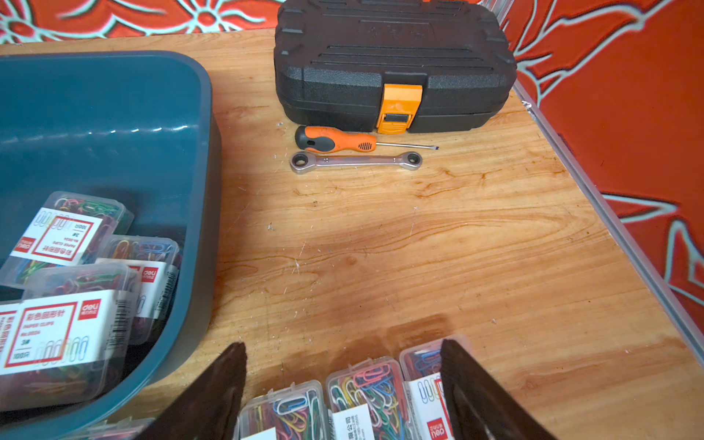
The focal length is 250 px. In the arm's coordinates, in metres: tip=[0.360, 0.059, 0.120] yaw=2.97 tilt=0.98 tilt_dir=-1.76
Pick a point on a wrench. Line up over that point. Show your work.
Wrench: at (356, 160)
Spot straight below the gripper: (342, 358)
Offset right in the picture ~ 0.013 m
Offset up in the picture ~ 0.172 m
Picture right, in the arm's axes = (cos(yaw), sin(yaw)) = (cos(2.97), sin(2.97)) = (-0.985, 0.171)
Picture up, in the arm's axes = (-sin(yaw), cos(yaw)) = (-0.171, -0.985)
Move = offset right * picture right + offset up * picture up = 0.013 * (-0.985, 0.171) + 0.172 * (-0.171, -0.985) = (-0.042, -0.167) m
Goal = tip + move = (0.360, 0.059) + (-0.042, -0.167) = (0.318, -0.108) m
Length of the move = sqrt((-0.042)**2 + (-0.167)**2) = 0.172 m
Already lined up (within 0.02 m)? 0.172 >= 0.02, so no
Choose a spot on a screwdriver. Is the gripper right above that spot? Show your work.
Screwdriver: at (334, 138)
Spot straight below the gripper: (342, 358)
Offset right in the picture ~ -0.010 m
Offset up in the picture ~ 0.182 m
Picture right, in the arm's axes = (cos(yaw), sin(yaw)) = (cos(2.97), sin(2.97)) = (-0.985, 0.171)
Picture up, in the arm's axes = (-sin(yaw), cos(yaw)) = (-0.171, -0.985)
Move = offset right * picture right + offset up * picture up = -0.010 * (-0.985, 0.171) + 0.182 * (-0.171, -0.985) = (-0.021, -0.181) m
Goal = tip + move = (0.360, 0.059) + (-0.021, -0.181) = (0.339, -0.122) m
Length of the move = sqrt((-0.021)**2 + (-0.181)**2) = 0.182 m
Lined up (within 0.02 m)? 0.182 >= 0.02, so no
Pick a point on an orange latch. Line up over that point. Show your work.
Orange latch: at (401, 98)
Spot straight below the gripper: (342, 358)
Offset right in the picture ~ 0.053 m
Offset up in the picture ~ 0.202 m
Picture right, in the arm's axes = (cos(yaw), sin(yaw)) = (cos(2.97), sin(2.97)) = (-0.985, 0.171)
Picture up, in the arm's axes = (-sin(yaw), cos(yaw)) = (-0.171, -0.985)
Move = offset right * picture right + offset up * picture up = 0.053 * (-0.985, 0.171) + 0.202 * (-0.171, -0.985) = (-0.087, -0.190) m
Goal = tip + move = (0.360, 0.059) + (-0.087, -0.190) = (0.273, -0.131) m
Length of the move = sqrt((-0.087)**2 + (-0.190)**2) = 0.209 m
Already lined up (within 0.02 m)? 0.209 >= 0.02, so no
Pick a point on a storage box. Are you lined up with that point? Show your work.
Storage box: at (114, 114)
Spot straight below the gripper: (342, 358)
Offset right in the picture ~ -0.223 m
Offset up in the picture ~ 0.190 m
Picture right, in the arm's axes = (cos(yaw), sin(yaw)) = (cos(2.97), sin(2.97)) = (-0.985, 0.171)
Picture up, in the arm's axes = (-sin(yaw), cos(yaw)) = (-0.171, -0.985)
Move = offset right * picture right + offset up * picture up = -0.223 * (-0.985, 0.171) + 0.190 * (-0.171, -0.985) = (0.187, -0.225) m
Goal = tip + move = (0.360, 0.059) + (0.187, -0.225) = (0.547, -0.166) m
Length of the move = sqrt(0.187**2 + (-0.225)**2) = 0.293 m
Lined up (within 0.02 m)? 0.293 >= 0.02, so no
